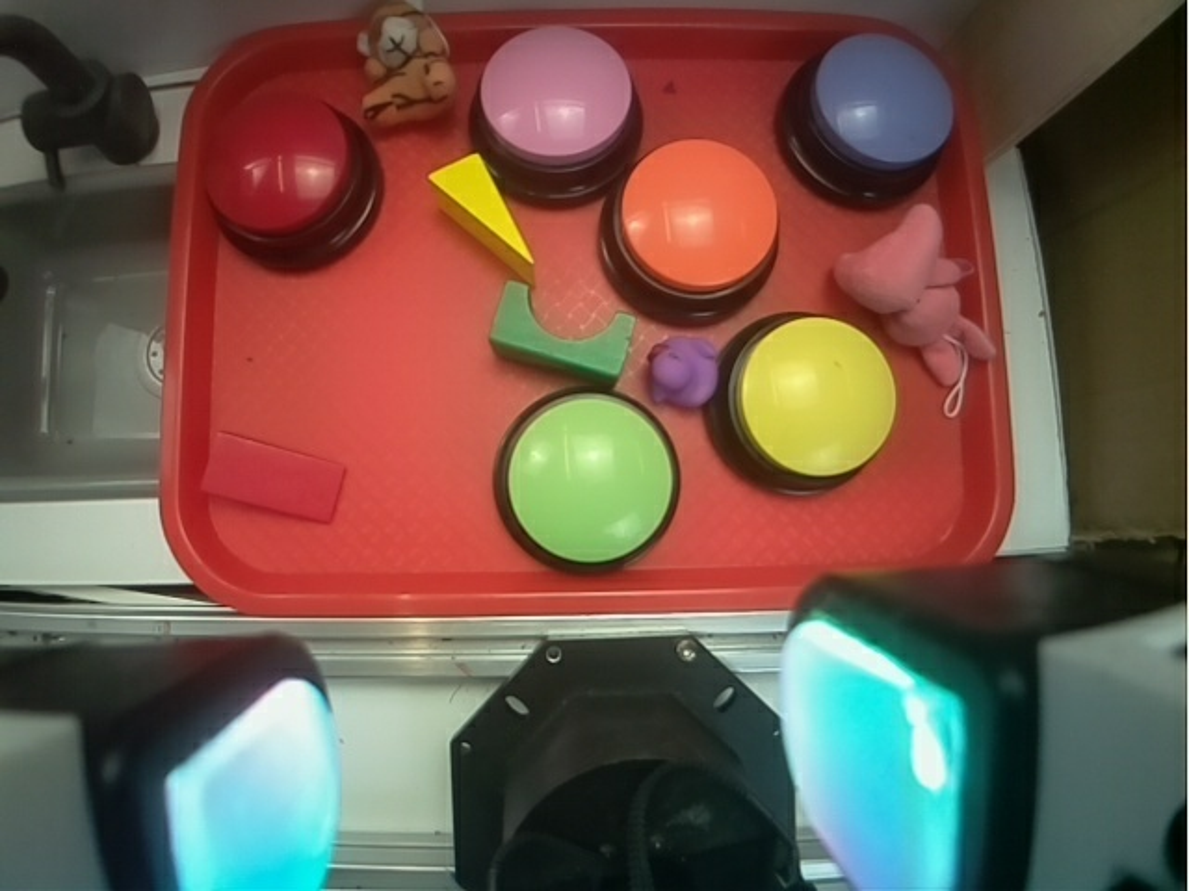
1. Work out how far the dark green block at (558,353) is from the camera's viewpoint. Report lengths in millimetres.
about 267 millimetres
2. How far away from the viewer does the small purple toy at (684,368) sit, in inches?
about 10.6 inches
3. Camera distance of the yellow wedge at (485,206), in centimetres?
about 27.2 centimetres
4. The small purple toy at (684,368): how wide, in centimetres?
about 3.1 centimetres
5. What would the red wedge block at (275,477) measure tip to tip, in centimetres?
about 6.2 centimetres
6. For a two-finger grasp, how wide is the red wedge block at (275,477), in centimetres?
about 3.1 centimetres
